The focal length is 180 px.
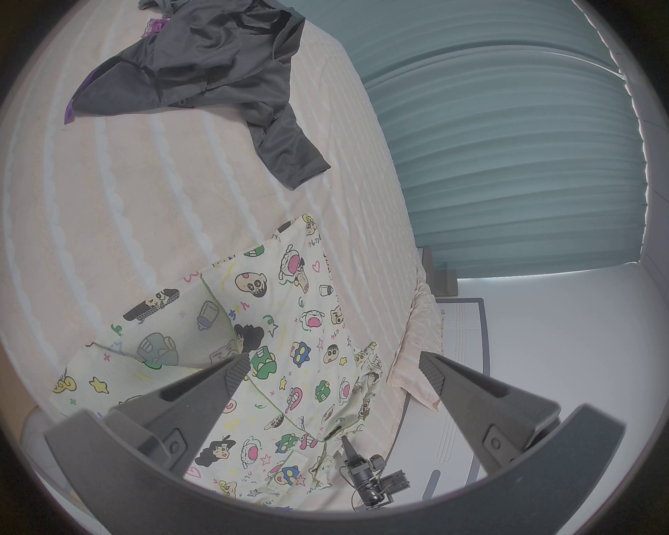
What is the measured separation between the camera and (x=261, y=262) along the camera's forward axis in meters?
0.256

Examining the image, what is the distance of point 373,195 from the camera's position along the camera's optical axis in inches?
24.89

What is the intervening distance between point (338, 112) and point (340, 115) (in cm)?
1.5

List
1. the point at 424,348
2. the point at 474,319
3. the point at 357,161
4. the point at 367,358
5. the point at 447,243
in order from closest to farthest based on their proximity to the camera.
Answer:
the point at 367,358 < the point at 357,161 < the point at 424,348 < the point at 474,319 < the point at 447,243

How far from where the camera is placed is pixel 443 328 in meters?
1.091

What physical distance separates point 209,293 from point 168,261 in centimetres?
6.2

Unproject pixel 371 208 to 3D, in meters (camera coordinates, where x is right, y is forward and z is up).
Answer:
(0.133, 0.605, 0.207)

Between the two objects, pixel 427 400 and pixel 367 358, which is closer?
pixel 367 358

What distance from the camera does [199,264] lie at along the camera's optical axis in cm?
18.8

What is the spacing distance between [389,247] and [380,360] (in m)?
0.432

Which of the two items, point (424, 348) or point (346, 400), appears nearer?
point (346, 400)

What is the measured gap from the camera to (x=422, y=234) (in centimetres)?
148.1

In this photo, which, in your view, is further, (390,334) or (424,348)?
(424,348)

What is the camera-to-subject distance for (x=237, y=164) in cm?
23.1

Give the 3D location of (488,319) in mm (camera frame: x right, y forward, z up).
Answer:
(1096, 998, -369)

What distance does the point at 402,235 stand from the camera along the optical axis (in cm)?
90.0

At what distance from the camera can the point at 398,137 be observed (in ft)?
3.606

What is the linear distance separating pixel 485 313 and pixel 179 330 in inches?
62.12

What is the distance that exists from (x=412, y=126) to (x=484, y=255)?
1198mm

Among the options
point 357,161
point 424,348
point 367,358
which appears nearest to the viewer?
point 367,358

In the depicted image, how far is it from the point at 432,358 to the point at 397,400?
35.80 inches

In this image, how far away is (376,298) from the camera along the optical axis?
57.4cm

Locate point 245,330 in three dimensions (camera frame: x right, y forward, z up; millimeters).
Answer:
(-116, 218, -83)
